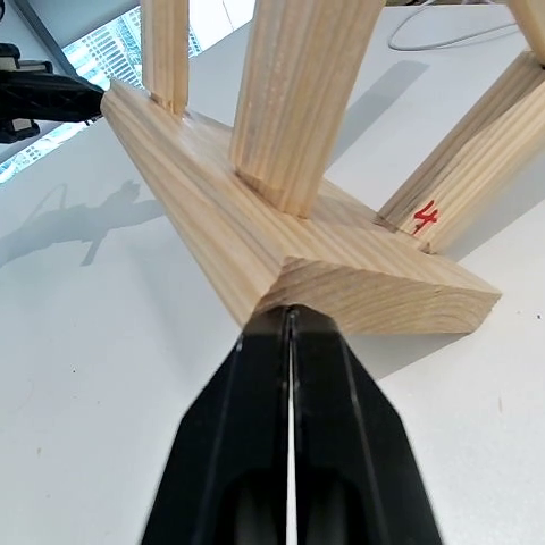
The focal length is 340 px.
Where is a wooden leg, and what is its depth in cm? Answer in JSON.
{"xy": [307, 45], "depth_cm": 9.3}
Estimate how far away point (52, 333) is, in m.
0.284
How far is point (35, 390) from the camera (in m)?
0.250
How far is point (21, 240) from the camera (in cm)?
41.0
